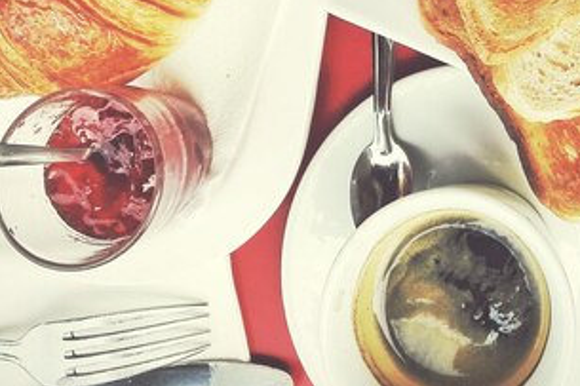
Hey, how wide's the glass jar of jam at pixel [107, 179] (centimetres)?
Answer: 6 centimetres
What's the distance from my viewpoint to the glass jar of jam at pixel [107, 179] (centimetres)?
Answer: 48 centimetres
